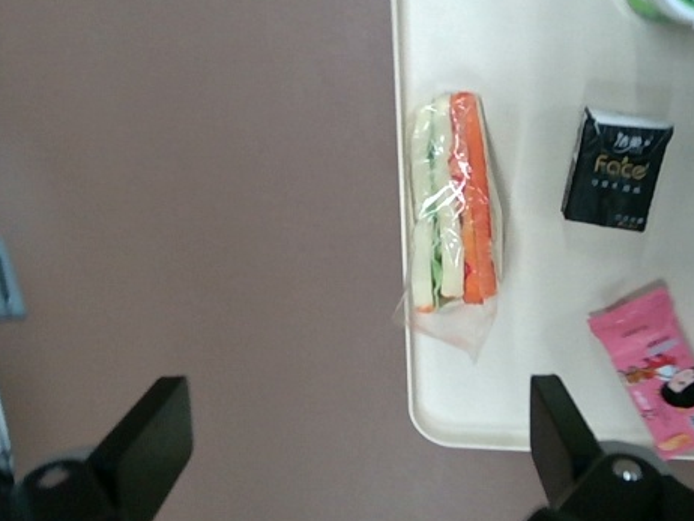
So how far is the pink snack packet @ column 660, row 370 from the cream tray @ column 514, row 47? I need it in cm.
The distance is about 23.7 cm.
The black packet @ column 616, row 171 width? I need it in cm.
Around 5.2 cm, I'd say.
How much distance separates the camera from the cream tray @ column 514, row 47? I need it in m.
The cream tray @ column 514, row 47 sits about 0.380 m away.
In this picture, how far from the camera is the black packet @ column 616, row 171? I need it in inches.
Approximately 14.4 in.
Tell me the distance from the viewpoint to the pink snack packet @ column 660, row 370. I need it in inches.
Somewhere near 15.2 in.
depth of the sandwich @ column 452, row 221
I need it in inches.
Roughly 14.7 in.
